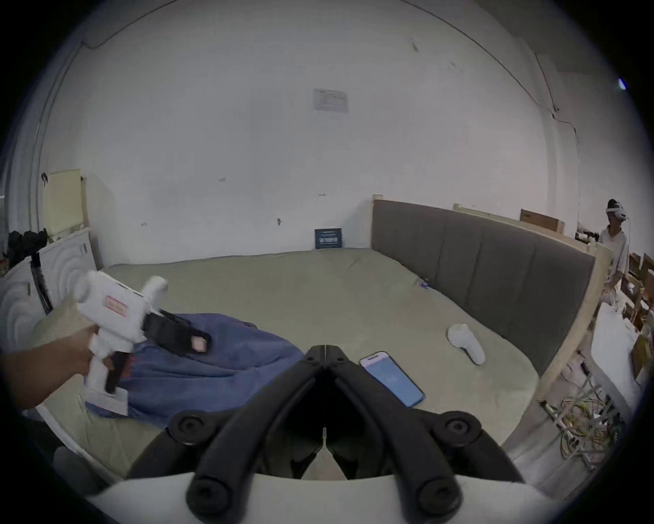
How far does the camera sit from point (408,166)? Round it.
48 in
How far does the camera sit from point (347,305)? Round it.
23 in
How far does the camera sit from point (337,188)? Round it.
46 in
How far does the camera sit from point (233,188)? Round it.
40 in
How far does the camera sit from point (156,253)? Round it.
40 in
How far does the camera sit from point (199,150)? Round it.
35 in
